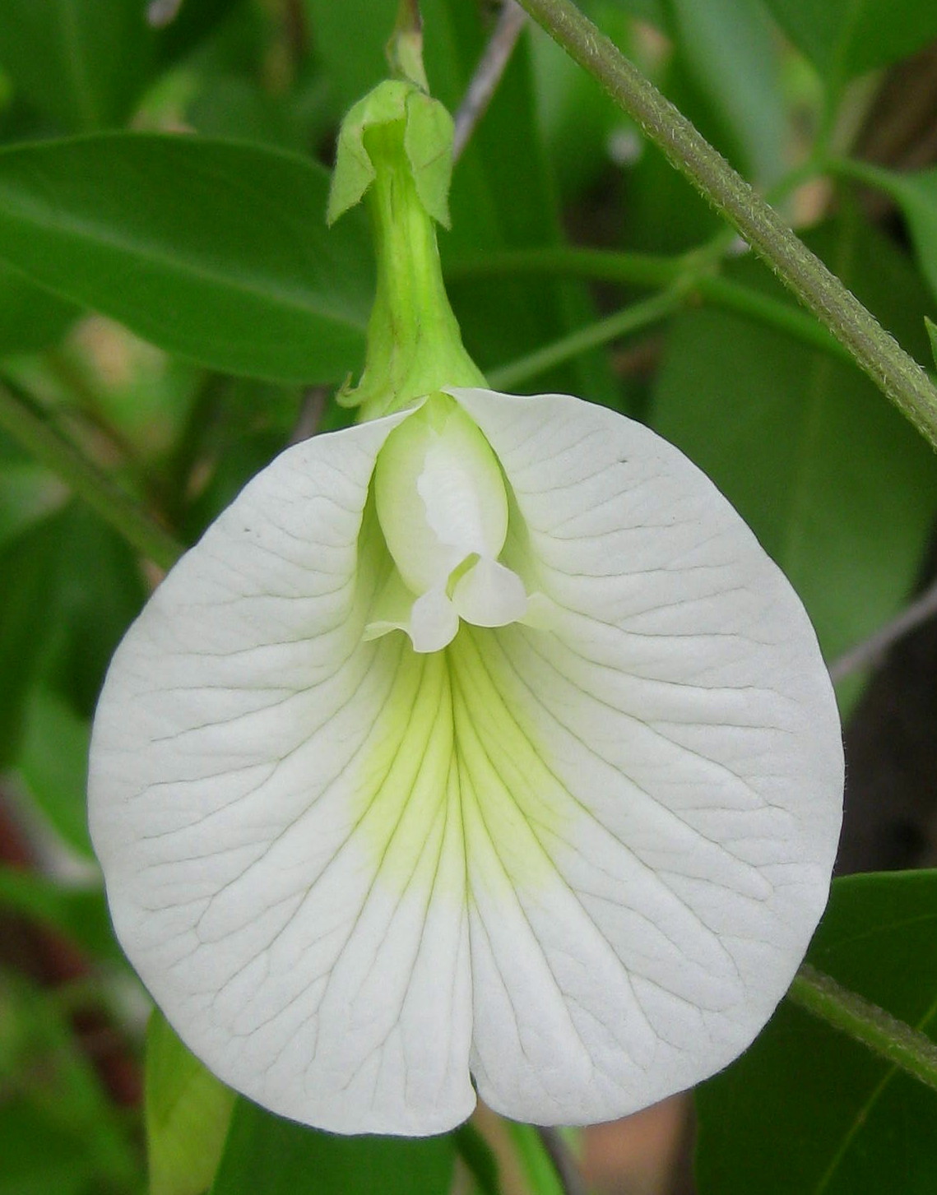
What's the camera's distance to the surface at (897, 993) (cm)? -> 12 cm
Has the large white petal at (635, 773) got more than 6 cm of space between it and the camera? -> yes
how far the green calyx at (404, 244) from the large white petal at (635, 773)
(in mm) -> 32 mm
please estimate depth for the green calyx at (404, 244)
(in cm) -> 11 cm
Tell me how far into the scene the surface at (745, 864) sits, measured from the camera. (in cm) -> 10 cm
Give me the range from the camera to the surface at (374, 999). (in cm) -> 11 cm
